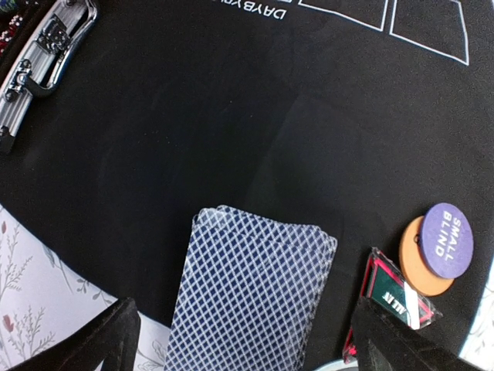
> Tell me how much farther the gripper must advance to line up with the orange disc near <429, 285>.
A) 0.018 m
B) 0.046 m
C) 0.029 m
A) 0.018 m
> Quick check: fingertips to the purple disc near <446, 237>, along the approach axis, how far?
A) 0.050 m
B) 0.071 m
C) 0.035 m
C) 0.035 m
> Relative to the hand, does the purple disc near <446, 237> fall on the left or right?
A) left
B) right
B) right
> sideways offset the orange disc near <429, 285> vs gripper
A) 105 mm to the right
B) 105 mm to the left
A) 105 mm to the right
